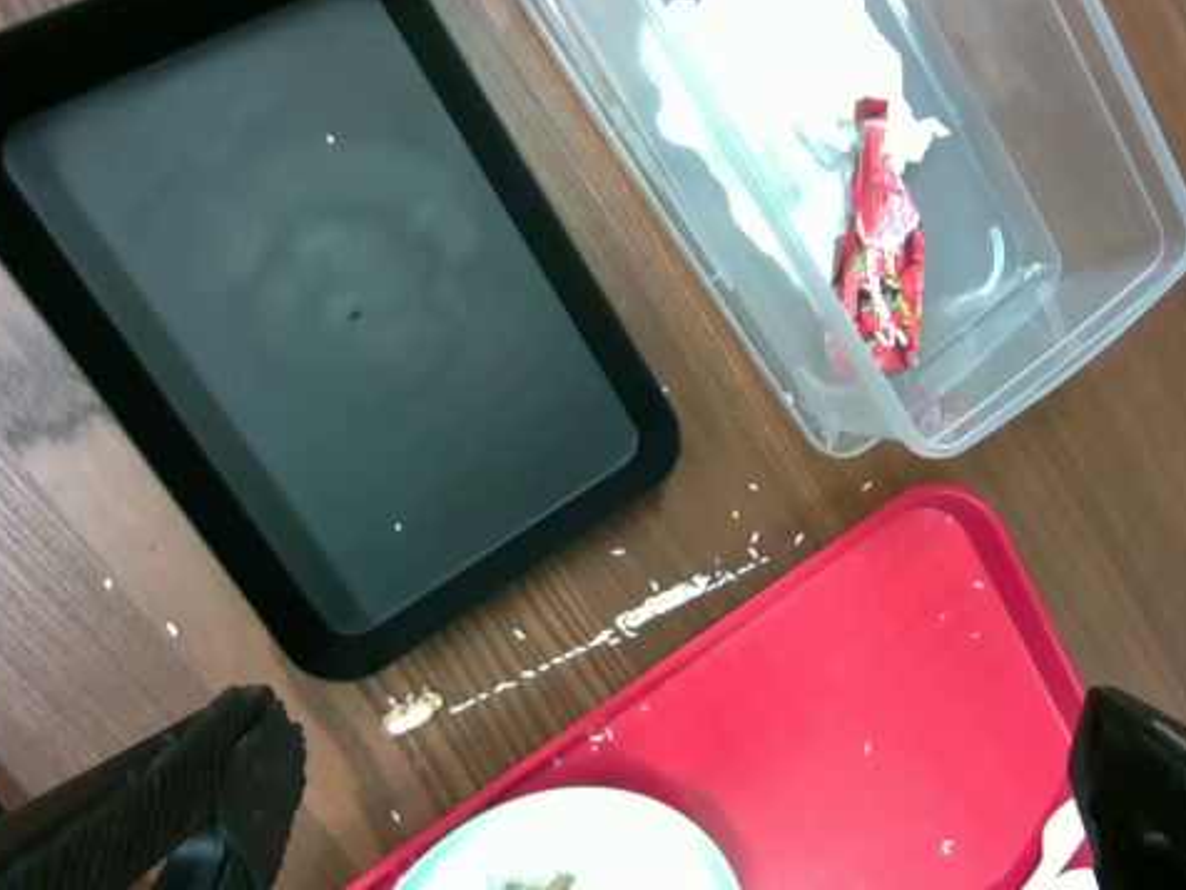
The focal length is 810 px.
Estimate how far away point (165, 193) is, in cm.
33.6
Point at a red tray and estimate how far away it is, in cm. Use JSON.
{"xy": [848, 729], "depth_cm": 43.1}
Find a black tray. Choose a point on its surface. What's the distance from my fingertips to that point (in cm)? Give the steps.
Where the fingertips would meet: at (676, 729), depth ≈ 9.5 cm
Black tray: at (317, 295), depth ≈ 35.4 cm
Forward = object depth - fingertip depth = 35.4 - 9.5 = 25.9 cm
Right of the fingertips ≈ -16.0 cm
Down from the fingertips ≈ -9.9 cm
Distance = √(forward² + right² + down²) = √(25.9² + (-16.0)² + (-9.9)²) = 32.0 cm
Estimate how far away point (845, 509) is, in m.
0.432
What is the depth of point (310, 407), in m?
0.353
